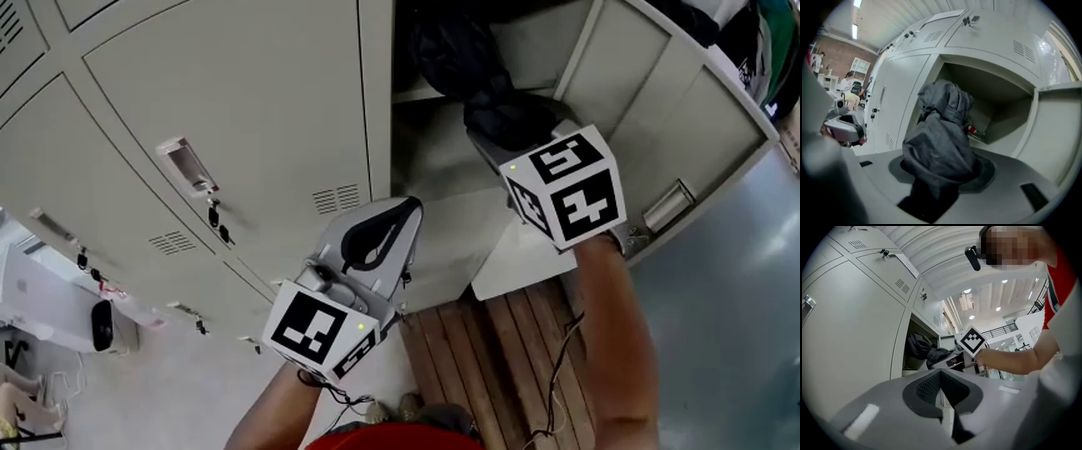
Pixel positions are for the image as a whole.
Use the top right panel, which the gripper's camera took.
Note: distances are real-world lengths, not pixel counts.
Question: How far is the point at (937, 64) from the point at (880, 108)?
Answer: ~32.6 cm.

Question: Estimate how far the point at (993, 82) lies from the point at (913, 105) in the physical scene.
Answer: ~23.2 cm.

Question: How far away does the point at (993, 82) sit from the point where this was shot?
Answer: ~15.3 cm.

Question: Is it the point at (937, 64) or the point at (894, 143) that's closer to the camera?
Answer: The point at (937, 64).

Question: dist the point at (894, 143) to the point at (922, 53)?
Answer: ~32.3 cm.

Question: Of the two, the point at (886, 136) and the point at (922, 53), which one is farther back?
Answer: The point at (886, 136).

